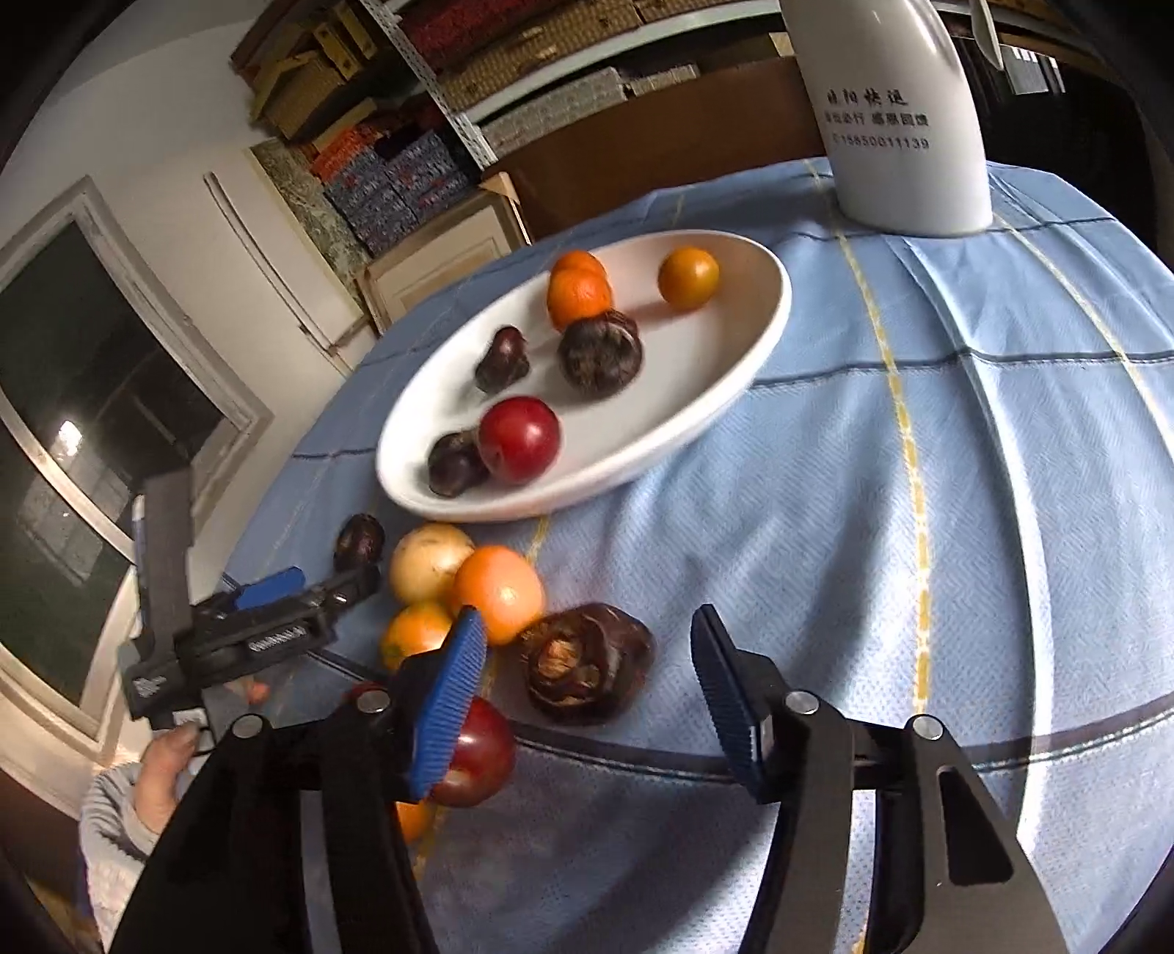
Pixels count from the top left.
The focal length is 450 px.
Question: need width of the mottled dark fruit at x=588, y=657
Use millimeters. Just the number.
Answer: 42

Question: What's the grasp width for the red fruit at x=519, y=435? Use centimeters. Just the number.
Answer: 3.8

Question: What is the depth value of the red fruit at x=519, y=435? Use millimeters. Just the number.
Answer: 189

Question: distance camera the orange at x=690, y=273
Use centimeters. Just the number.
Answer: 23.1

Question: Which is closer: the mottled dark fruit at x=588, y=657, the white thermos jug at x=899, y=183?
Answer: mottled dark fruit

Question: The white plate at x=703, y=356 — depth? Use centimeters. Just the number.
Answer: 22.1

